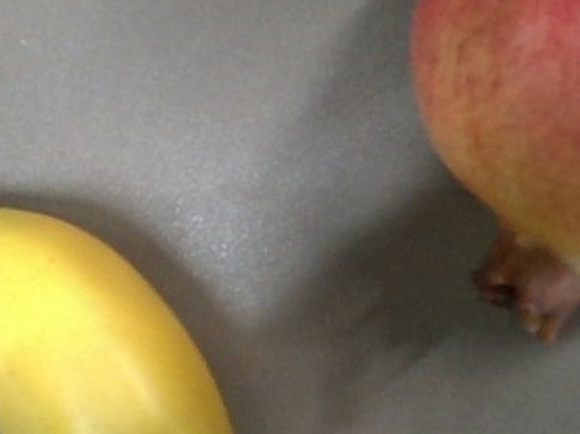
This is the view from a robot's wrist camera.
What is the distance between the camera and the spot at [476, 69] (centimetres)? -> Its depth is about 10.4 cm.
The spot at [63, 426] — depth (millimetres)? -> Looks like 131 mm.
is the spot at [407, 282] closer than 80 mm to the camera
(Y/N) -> N
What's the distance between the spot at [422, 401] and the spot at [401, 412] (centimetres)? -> The distance is about 0.5 cm.
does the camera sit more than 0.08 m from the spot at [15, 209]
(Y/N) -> Y
